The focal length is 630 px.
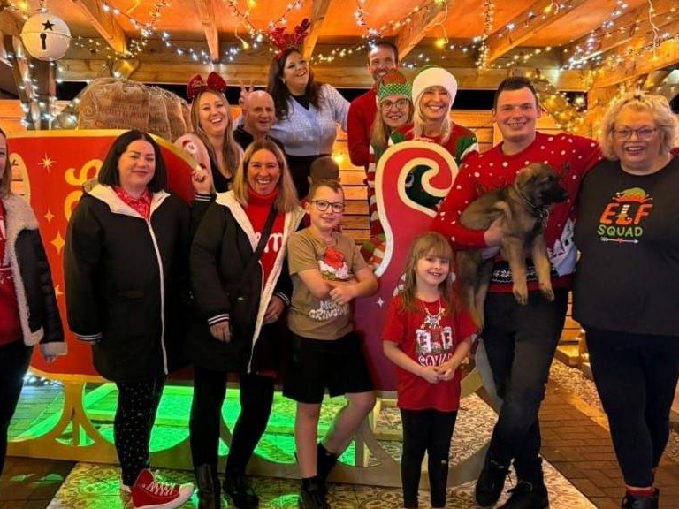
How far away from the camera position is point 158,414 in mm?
4076

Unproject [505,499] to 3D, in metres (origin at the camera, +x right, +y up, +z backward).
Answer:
(0.81, -1.20, -3.11)

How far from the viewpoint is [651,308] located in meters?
2.30

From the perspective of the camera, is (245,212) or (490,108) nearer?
(245,212)

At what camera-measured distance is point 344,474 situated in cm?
320

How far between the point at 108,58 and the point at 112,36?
77 centimetres

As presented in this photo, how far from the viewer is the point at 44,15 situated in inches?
152

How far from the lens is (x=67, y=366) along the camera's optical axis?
120 inches

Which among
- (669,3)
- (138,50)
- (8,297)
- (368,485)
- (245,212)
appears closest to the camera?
(8,297)

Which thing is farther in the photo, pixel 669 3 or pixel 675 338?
pixel 669 3

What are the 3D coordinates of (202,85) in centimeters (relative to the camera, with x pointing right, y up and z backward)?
(-71, 87, -321)

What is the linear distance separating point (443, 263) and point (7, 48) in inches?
179

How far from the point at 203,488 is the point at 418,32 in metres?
4.65

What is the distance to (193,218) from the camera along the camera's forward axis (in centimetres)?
277

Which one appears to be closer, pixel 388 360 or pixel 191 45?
pixel 388 360

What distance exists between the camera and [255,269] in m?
2.64

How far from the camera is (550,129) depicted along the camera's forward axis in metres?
6.85

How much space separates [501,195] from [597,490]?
5.97 feet

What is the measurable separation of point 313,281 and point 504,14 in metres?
4.68

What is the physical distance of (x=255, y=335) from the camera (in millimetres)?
2632

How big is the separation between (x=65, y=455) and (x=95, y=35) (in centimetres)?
502

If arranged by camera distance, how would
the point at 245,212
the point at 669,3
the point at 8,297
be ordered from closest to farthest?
the point at 8,297 → the point at 245,212 → the point at 669,3

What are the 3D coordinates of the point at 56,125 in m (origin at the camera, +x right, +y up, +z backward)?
(-2.04, 0.93, -4.42)
